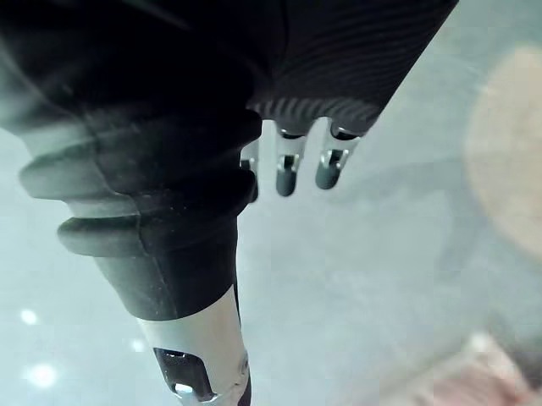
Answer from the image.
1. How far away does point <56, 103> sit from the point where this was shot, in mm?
~41 millimeters
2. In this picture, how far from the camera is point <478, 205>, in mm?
~255 millimeters
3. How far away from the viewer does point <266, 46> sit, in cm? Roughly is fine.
~6 centimeters
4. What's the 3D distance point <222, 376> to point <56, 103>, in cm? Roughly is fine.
~9 centimeters
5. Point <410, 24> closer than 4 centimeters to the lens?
no
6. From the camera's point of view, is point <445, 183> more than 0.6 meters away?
no
